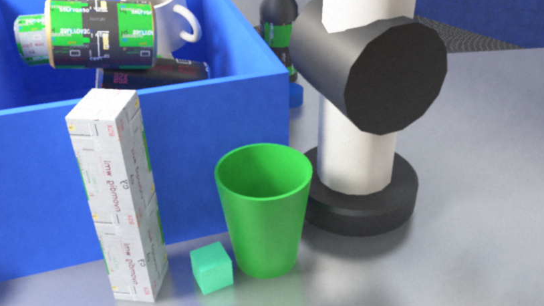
**Question:** Between the can at <101, 33> and the box at <120, 190>, which is nearer the lens?
**Answer:** the box

**Question:** How far from the camera would you say the mug at <166, 13> is?
**Answer:** I'd say 66.2 cm.

**Question:** Which object lies further away from the lens, the block at <212, 267> or the spot at pixel <307, 231>?
**Answer:** That's the spot at pixel <307, 231>.

**Question:** Is the spot at pixel <349, 140> or is the spot at pixel <144, 69> the farther one from the camera?
**Answer:** I'd go with the spot at pixel <144, 69>.

**Question:** If I'm looking through this camera, how far away is the spot at pixel <126, 108>?
**Answer:** Somewhere near 37.6 cm.

